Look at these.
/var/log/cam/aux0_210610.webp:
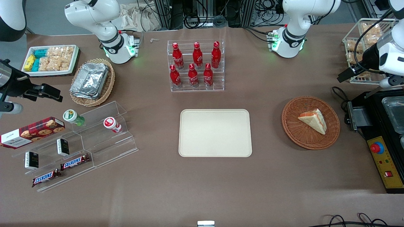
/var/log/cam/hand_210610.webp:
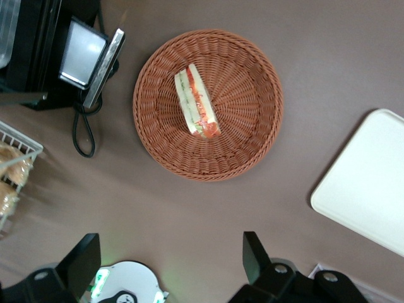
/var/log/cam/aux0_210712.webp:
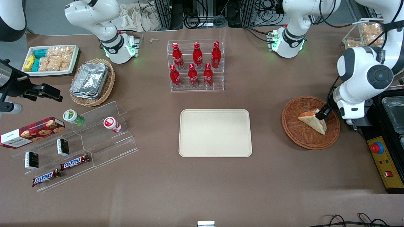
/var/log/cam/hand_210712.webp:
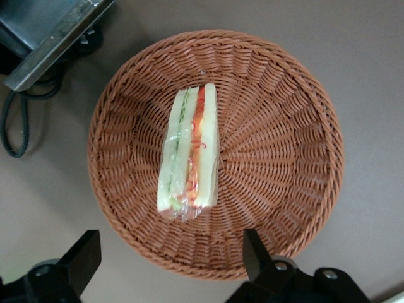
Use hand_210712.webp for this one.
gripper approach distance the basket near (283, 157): 145 millimetres
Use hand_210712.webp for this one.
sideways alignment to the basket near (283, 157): 112 millimetres to the right
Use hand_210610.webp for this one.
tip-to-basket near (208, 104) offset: 22 millimetres to the right, then 94 millimetres up, then 279 millimetres forward
